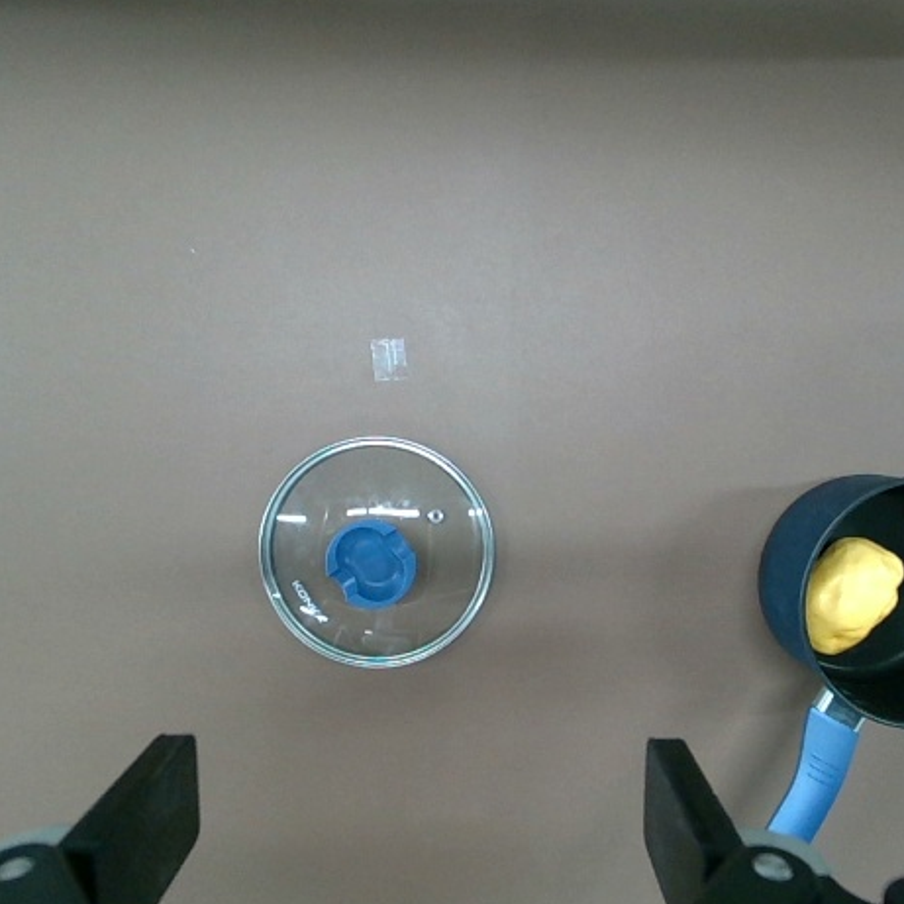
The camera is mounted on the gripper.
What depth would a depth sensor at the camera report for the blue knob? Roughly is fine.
0.51 m
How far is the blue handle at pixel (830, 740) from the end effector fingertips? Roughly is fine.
0.44 m
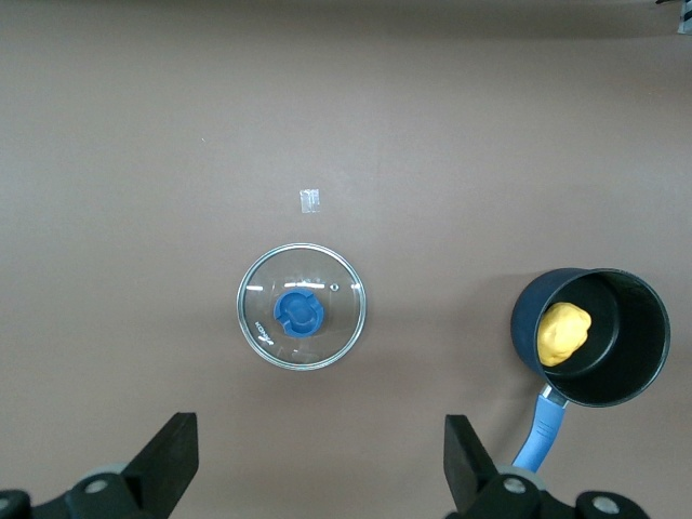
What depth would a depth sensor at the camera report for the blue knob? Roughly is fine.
0.52 m
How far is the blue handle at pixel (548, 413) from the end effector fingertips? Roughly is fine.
0.44 m
